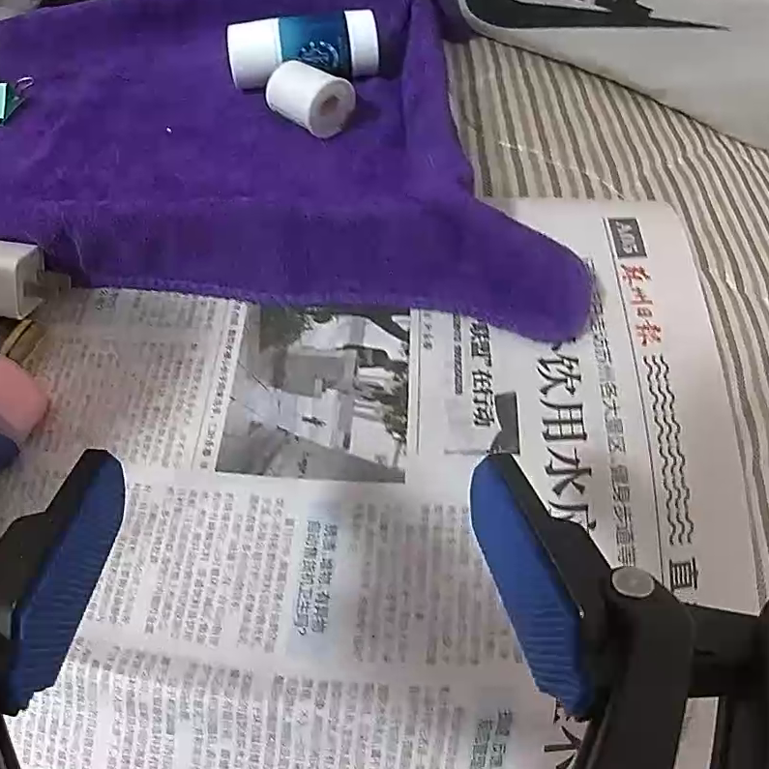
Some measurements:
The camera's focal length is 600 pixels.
What would the small white cylinder at (320, 101) measure tip to tip? Give it in millimeters. Roughly is fine. Don't use digits.
Forty-two millimetres

